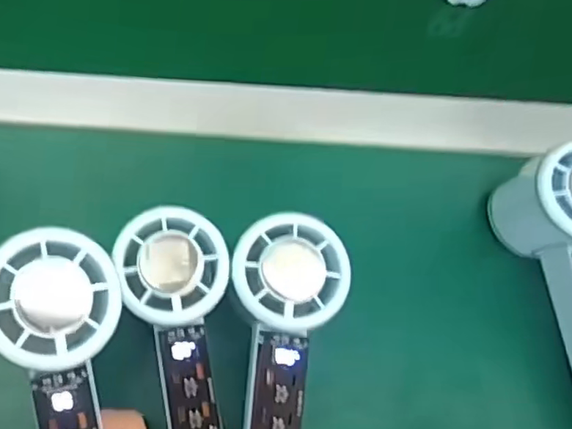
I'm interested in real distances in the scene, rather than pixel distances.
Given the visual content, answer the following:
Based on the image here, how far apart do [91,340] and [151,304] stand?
0.04m

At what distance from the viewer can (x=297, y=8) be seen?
68.4cm

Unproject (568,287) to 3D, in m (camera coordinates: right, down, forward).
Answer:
(0.151, 0.040, 0.344)

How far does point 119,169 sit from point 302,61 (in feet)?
1.07

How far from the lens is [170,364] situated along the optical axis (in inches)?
10.78

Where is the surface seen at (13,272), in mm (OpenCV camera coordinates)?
(-113, 24, 218)

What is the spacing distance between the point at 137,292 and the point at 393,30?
463 millimetres

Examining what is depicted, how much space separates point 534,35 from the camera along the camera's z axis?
1094mm

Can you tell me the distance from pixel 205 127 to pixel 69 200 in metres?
0.12

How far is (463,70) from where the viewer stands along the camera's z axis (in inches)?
47.58

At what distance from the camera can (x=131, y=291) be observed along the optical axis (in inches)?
10.61

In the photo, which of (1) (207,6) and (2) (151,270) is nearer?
(2) (151,270)

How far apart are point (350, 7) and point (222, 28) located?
0.17 meters

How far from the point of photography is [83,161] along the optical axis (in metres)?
0.43

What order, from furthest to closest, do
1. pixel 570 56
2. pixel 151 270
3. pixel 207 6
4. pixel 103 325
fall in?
pixel 570 56
pixel 207 6
pixel 151 270
pixel 103 325

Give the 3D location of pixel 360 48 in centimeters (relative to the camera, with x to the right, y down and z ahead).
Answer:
(7.6, -18.4, 65.3)

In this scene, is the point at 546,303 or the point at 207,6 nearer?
the point at 546,303

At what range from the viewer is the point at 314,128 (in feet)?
1.45

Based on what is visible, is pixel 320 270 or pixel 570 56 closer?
pixel 320 270

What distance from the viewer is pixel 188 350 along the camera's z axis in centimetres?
27.0

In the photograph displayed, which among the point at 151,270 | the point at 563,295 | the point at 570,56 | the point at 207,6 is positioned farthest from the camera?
the point at 570,56

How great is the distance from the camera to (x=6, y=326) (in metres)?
0.21

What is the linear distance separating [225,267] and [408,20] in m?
0.43
